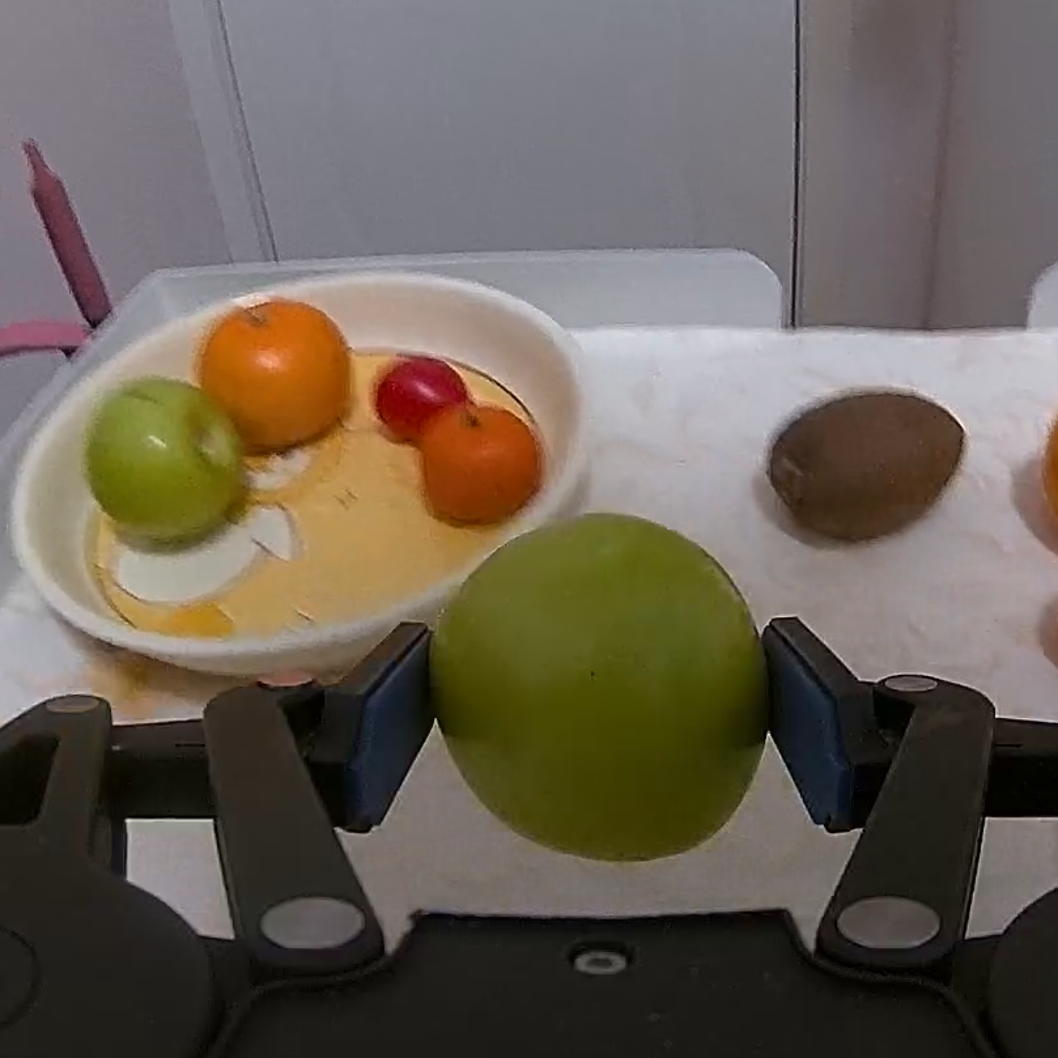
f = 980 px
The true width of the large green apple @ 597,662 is 4.5 cm.
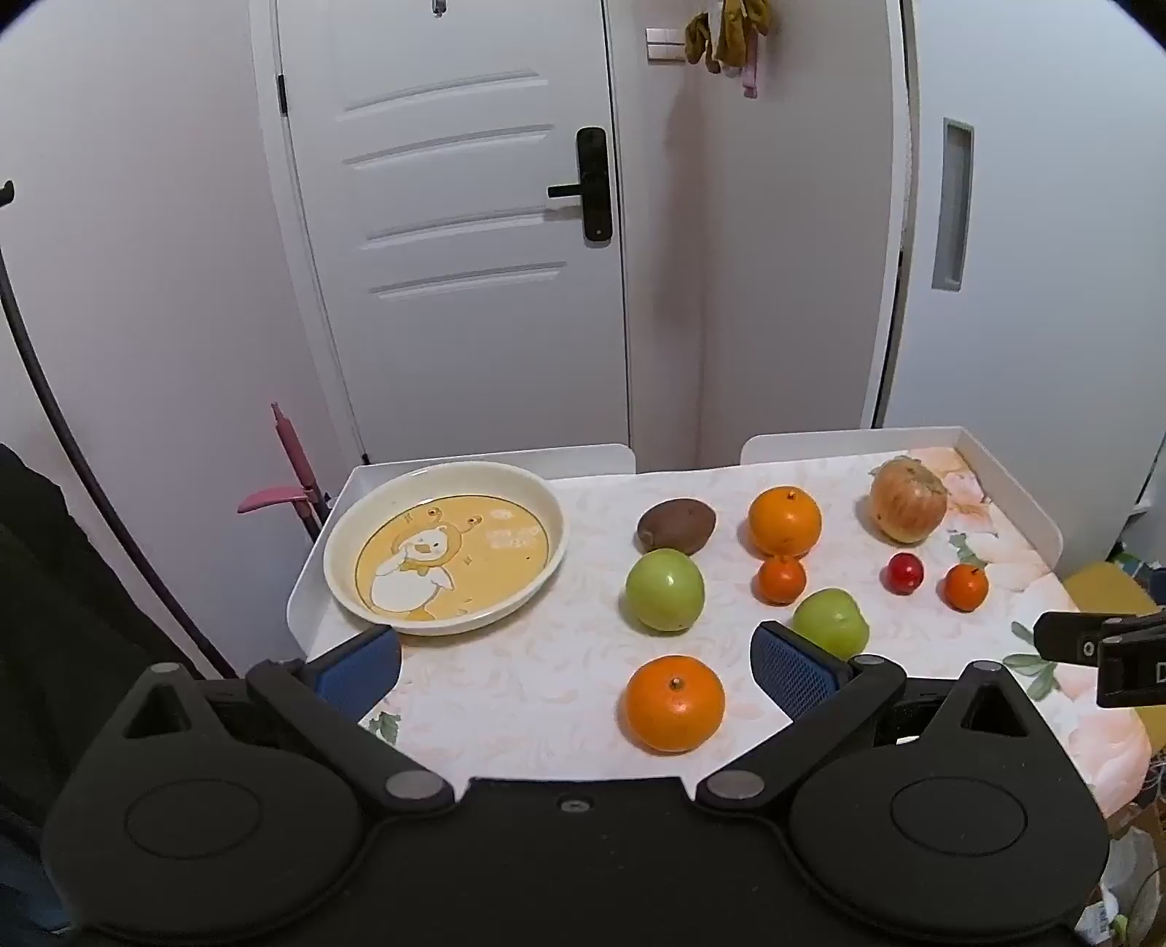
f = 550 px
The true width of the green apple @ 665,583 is 5.3 cm.
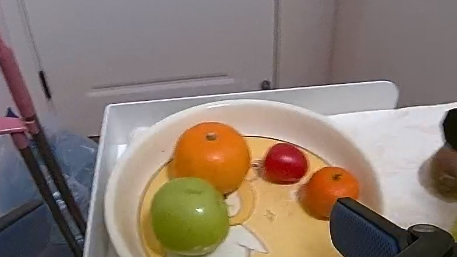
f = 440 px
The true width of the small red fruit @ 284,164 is 3.6 cm.
